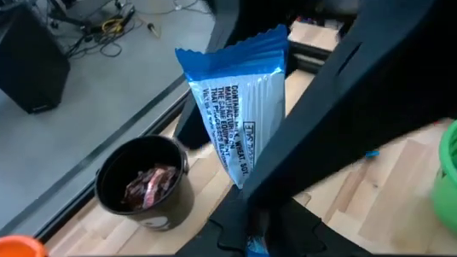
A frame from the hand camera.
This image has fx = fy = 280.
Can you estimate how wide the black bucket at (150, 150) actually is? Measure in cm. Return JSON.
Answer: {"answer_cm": 15.9}
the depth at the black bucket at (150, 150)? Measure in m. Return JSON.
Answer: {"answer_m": 0.493}
